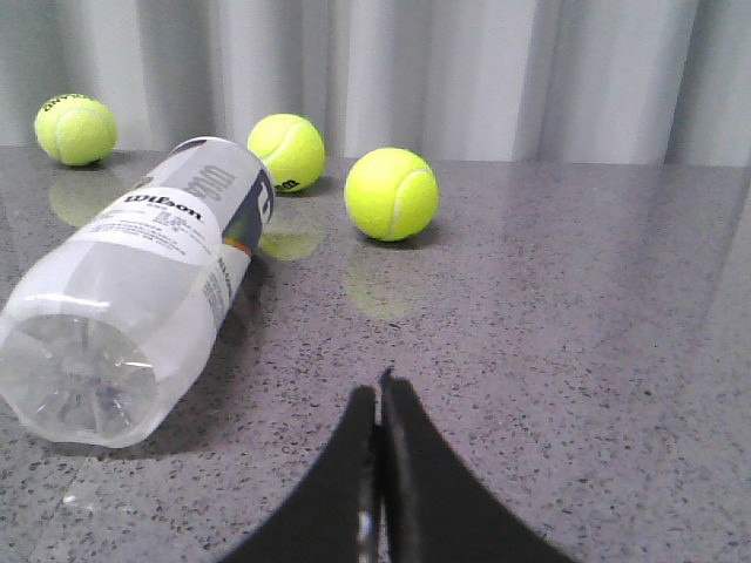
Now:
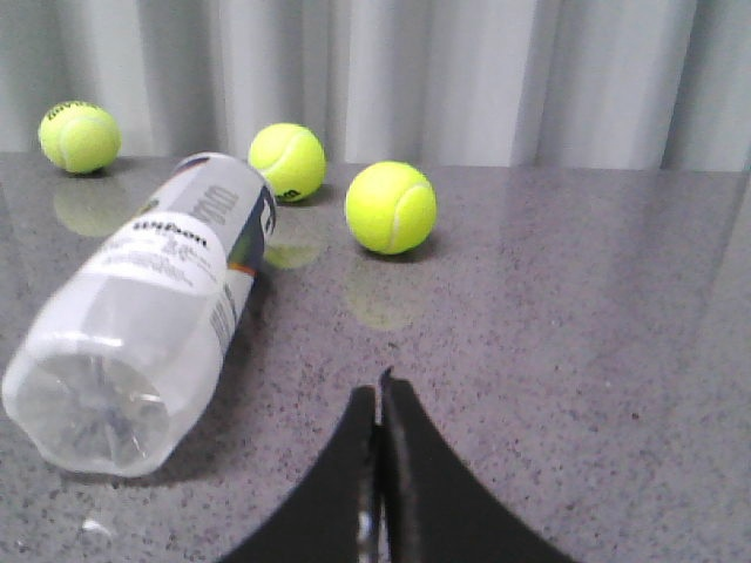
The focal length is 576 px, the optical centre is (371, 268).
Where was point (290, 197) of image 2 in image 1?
[289, 187]
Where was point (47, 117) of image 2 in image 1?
[43, 109]
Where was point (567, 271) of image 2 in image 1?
[572, 257]
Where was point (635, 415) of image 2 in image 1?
[647, 393]
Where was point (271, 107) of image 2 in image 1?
[270, 104]
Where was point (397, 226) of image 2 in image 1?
[397, 211]
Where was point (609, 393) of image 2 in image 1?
[619, 371]
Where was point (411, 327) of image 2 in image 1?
[412, 309]
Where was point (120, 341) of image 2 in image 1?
[106, 304]
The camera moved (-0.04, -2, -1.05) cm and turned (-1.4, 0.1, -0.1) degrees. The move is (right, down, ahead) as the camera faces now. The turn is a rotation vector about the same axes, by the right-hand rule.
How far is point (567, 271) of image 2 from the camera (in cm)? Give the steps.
In image 1: (572, 257)
Lens distortion: small
Without the rotation = (572, 257) rotated by (1.4, -0.1, 0.1) degrees = (571, 243)
Disparity in y = 243 - 271 = -28 px
Pixels from centre = 243 - 268 = -25 px
Depth = (focal length * move down - pixels from centre * move ahead) / disparity = (576 * (-2) - (-25) * (-1.05)) / (-28) = (-1152 - 26.25) / (-28) = -1178.25 / (-28) = 42.1 cm
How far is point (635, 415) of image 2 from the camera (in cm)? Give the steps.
In image 1: (647, 393)
Lens distortion: small
Without the rotation = (647, 393) rotated by (1.4, -0.1, 0.1) degrees = (644, 379)
Disparity in y = 379 - 415 = -36 px
Pixels from centre = 379 - 268 = 111 px
Depth = (focal length * move down - pixels from centre * move ahead) / disparity = (576 * (-2) - 111 * (-1.05)) / (-36) = (-1152 - (-116.55)) / (-36) = -1035.45 / (-36) = 28.8 cm
